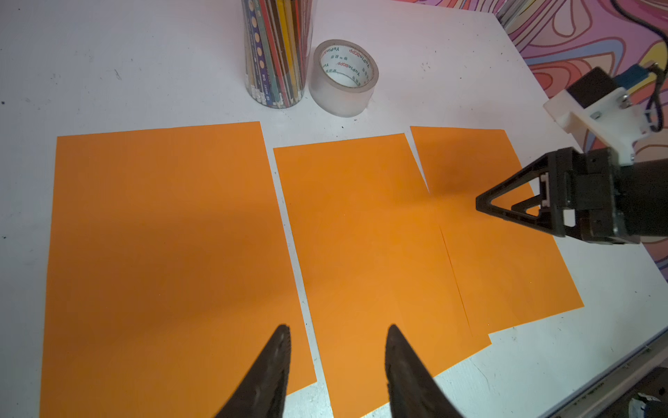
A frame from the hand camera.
Does moving the paper @ (516, 283) to the image centre require increasing its x-coordinate? No.
Which side should I shove the paper @ (516, 283) from, left or right, so it slides out of the frame across the closer side edge? Left.
